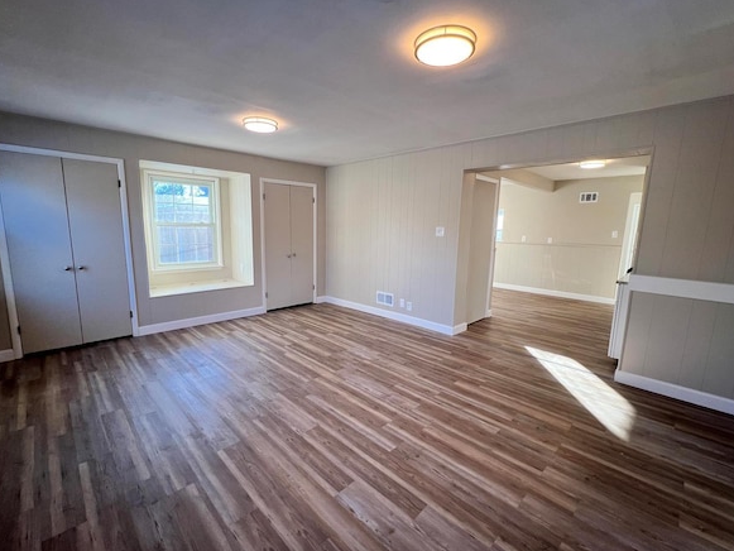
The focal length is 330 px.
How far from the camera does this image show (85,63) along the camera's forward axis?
222 centimetres

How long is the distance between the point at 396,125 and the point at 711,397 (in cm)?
373

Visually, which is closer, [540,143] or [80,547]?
[80,547]

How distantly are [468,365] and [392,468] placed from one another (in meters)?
1.77

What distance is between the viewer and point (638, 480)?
192cm

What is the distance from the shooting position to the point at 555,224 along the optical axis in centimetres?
713

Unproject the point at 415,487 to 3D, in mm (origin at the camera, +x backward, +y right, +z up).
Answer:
(-1844, 275, -1206)

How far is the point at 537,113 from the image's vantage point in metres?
2.93

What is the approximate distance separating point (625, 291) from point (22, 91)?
572cm

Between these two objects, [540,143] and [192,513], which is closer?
[192,513]

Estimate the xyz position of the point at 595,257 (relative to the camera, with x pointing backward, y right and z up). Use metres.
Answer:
(-6.64, 4.69, 0.37)

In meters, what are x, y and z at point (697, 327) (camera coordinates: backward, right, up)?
(-2.74, 2.81, -0.45)

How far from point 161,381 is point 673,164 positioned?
4.93 meters

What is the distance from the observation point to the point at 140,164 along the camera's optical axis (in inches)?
166

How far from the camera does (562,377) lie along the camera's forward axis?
3251 millimetres

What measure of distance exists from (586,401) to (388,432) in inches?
71.5

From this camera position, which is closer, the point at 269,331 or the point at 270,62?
the point at 270,62

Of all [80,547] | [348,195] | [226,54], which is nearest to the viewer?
[80,547]

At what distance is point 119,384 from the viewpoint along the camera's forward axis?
2.97 meters

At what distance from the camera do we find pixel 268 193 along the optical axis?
530 cm

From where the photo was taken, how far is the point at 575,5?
1.54 m

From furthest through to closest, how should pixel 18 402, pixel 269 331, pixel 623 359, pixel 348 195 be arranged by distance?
pixel 348 195
pixel 269 331
pixel 623 359
pixel 18 402

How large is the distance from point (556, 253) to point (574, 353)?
3.90 m
